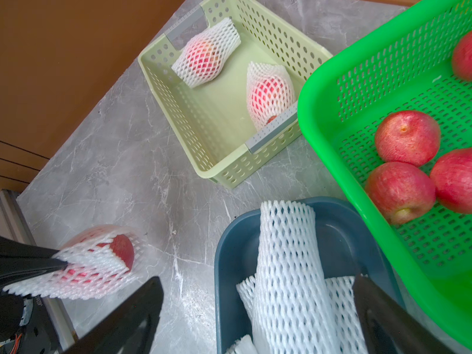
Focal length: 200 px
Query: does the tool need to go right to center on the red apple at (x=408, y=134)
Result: Yep
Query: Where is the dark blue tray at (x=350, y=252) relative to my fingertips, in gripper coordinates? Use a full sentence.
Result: Measured from the fingertips in the gripper's frame, the dark blue tray at (x=350, y=252) lies 10.8 centimeters to the right, 9.7 centimeters down and 11.2 centimeters forward.
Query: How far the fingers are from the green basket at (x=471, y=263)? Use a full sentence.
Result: The green basket at (x=471, y=263) lies roughly 24.3 centimeters from the fingertips.
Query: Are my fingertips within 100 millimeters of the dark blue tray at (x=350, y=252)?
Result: Nope
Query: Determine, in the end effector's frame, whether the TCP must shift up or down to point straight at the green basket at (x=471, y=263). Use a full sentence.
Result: To aim directly at the green basket at (x=471, y=263), the end effector must shift, in its own frame, down.
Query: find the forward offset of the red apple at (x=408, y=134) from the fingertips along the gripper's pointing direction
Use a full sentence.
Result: Along the gripper's pointing direction, the red apple at (x=408, y=134) lies ahead of the fingertips by 14.4 centimeters.
